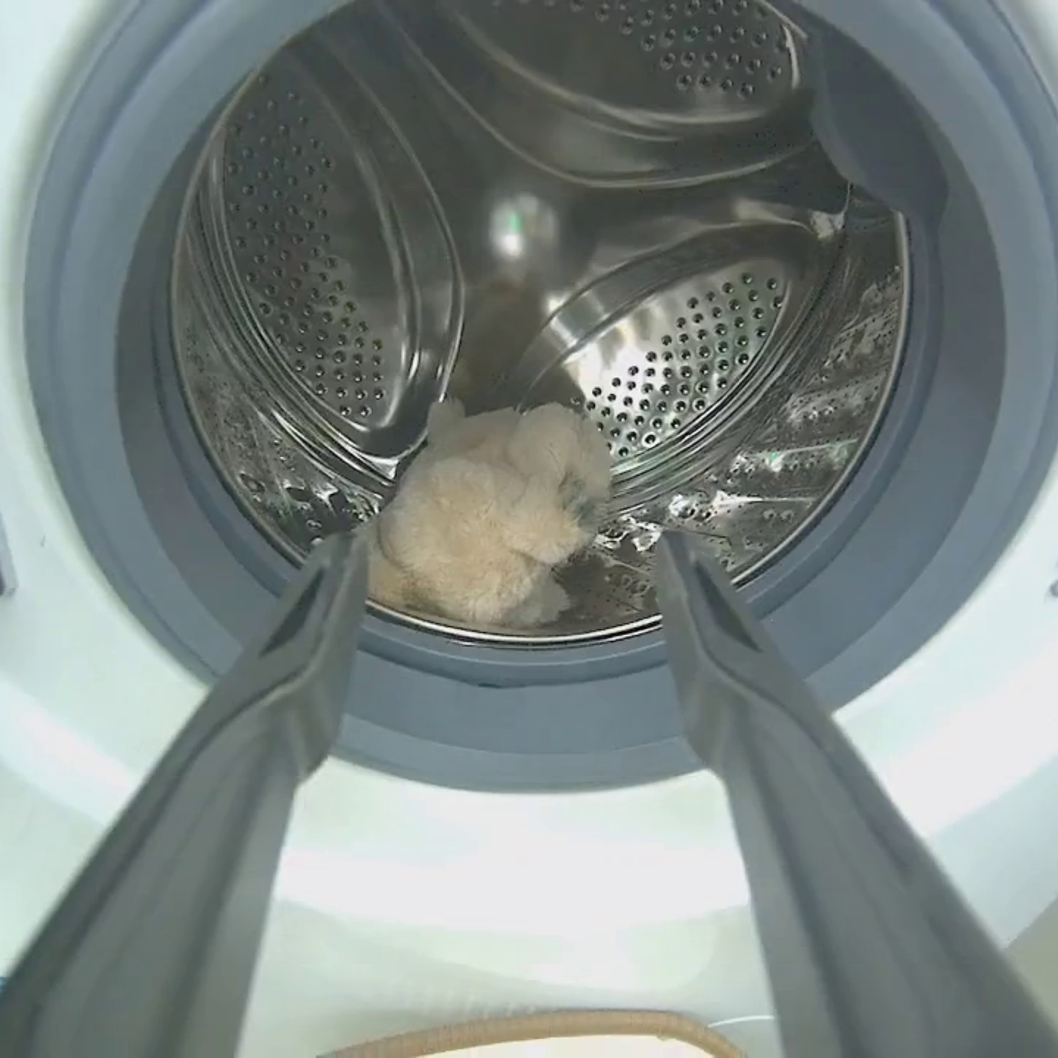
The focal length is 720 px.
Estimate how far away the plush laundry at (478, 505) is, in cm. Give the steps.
True span: about 12.8 cm
Edges: (397, 484), (595, 537)
Apparent span = sqrt((595 - 397)^2 + (537 - 484)^2) = 205 px
Depth = focal length * true span / apparent span = 720 * 12.8 / 205 = 45.0 cm
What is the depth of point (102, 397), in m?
0.220
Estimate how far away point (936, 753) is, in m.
0.317
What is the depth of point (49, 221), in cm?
19.3
